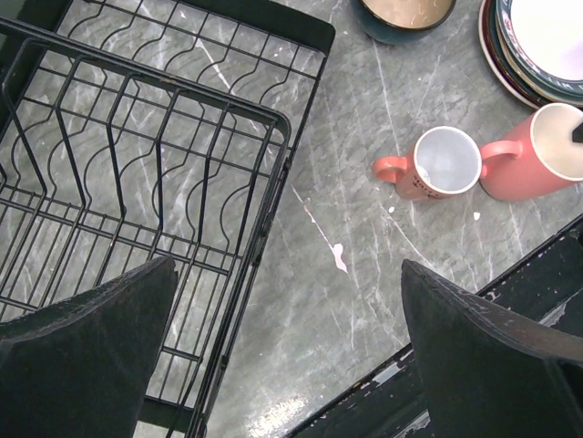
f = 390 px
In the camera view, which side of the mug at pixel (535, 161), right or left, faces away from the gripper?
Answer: right
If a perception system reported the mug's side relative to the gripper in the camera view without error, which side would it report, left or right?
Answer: right
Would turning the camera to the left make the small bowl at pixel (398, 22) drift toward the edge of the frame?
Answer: yes
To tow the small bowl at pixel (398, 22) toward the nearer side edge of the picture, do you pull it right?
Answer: yes
